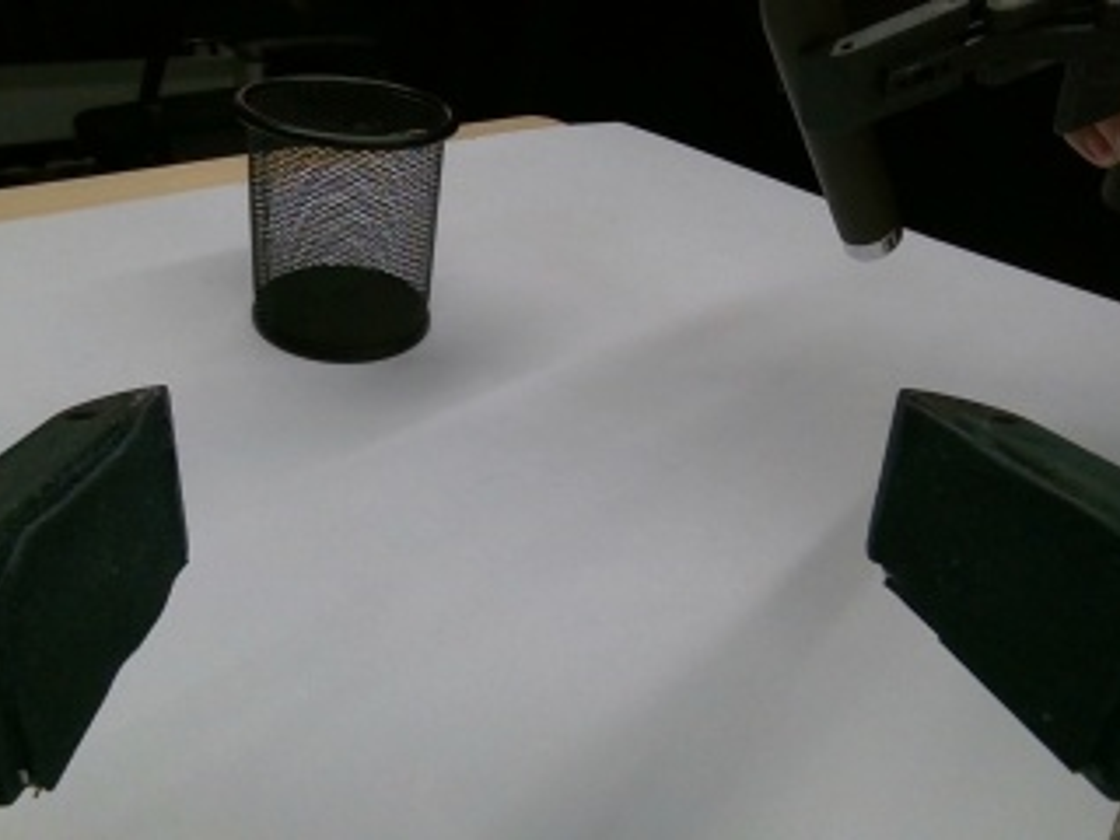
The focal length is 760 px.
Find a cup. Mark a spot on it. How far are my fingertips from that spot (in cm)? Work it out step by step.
Where the fingertips would meet: pixel (546, 433), depth ≈ 11.2 cm
Cup: pixel (358, 215), depth ≈ 29.5 cm
Forward = object depth − fingertip depth = 29.5 − 11.2 = 18.3 cm
Right of the fingertips ≈ -5.6 cm
Down from the fingertips ≈ -8.2 cm
Distance = √(forward² + right² + down²) = √(18.3² + (-5.6)² + (-8.2)²) = 20.8 cm
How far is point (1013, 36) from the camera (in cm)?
18.4
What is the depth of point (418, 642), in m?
0.223
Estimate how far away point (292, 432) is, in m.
0.292
